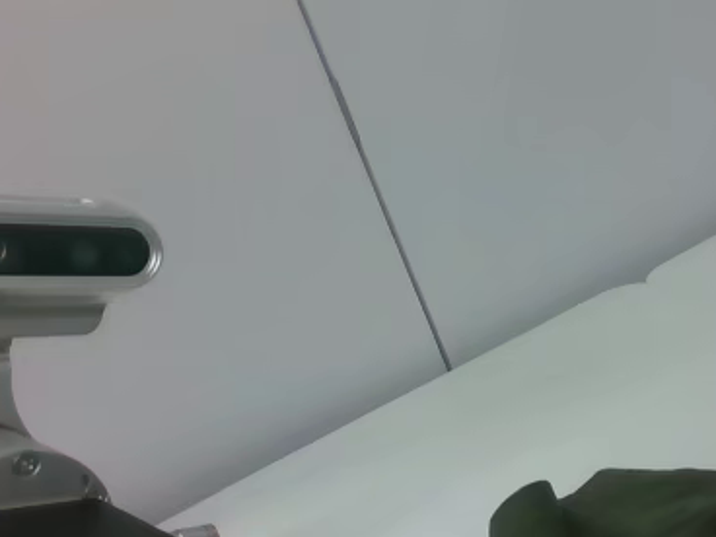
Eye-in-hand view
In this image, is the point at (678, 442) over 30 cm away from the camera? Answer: yes
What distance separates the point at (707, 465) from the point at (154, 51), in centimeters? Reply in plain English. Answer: I get 45.1 cm.
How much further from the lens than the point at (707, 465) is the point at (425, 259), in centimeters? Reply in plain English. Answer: Around 30.3 cm deeper.
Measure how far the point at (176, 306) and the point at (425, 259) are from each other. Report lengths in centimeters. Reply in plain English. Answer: Straight line: 18.6 cm.
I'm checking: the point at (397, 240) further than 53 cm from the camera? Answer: yes
